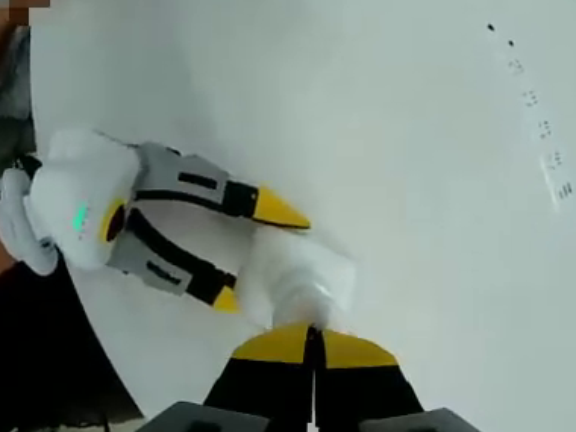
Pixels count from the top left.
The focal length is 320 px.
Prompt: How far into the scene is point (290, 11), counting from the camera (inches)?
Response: 11.6 inches.

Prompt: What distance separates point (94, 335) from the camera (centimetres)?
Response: 32.2 centimetres.

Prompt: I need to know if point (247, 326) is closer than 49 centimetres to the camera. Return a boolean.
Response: True

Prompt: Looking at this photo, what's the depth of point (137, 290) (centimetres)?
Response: 30.7 centimetres.

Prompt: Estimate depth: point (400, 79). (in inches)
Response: 11.6 inches.

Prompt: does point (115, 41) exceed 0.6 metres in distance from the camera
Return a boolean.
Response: False

